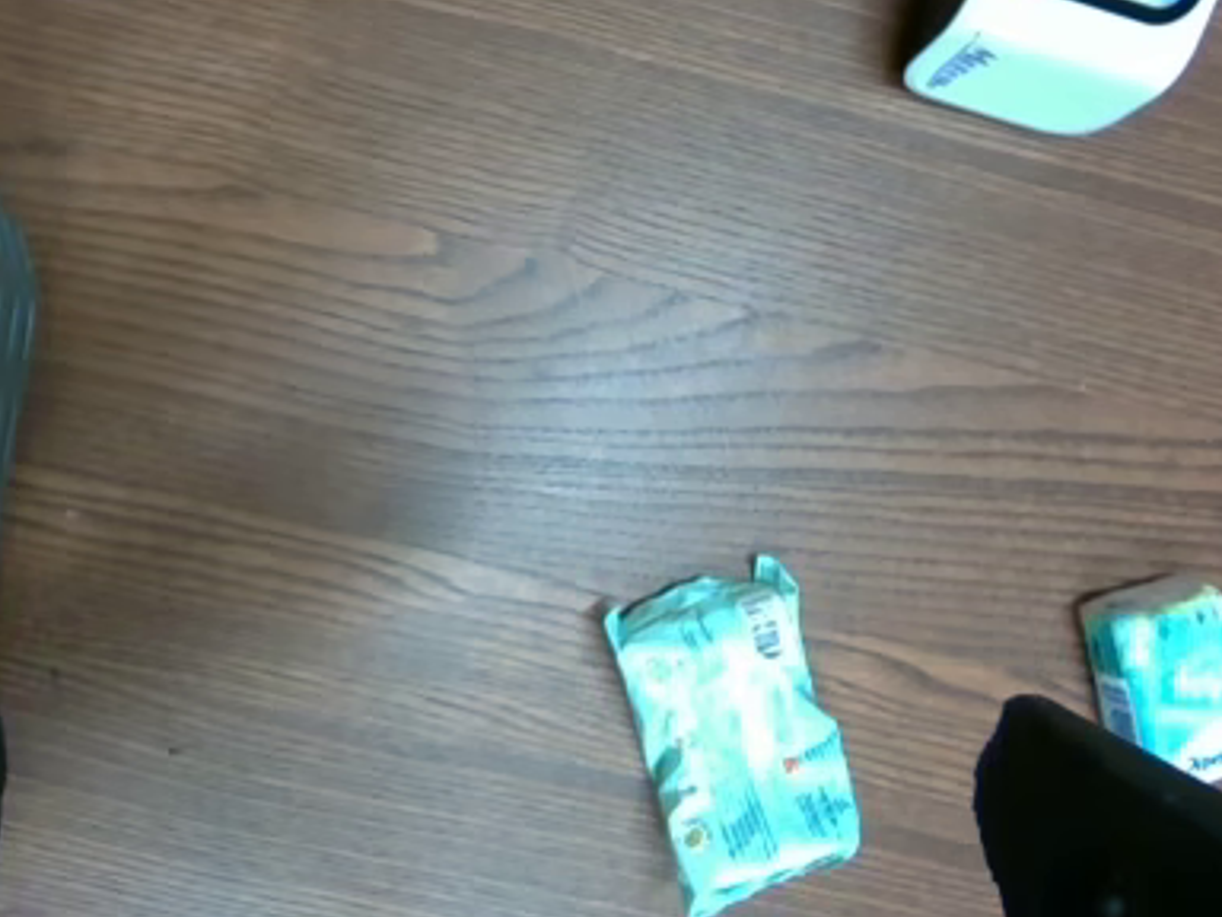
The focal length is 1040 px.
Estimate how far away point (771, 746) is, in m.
0.385
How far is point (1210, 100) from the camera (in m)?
0.445
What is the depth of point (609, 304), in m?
0.415
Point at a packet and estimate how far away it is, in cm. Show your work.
Pixel: (739, 737)
Opposite edges: (694, 580), (780, 880)
Apparent size = √((780 - 694)² + (880 - 580)²) = 312 px
Actual size ≈ 11.3 cm
Distance = focal length × actual size / apparent size = 1040 × 11.3 / 312 = 37.7 cm
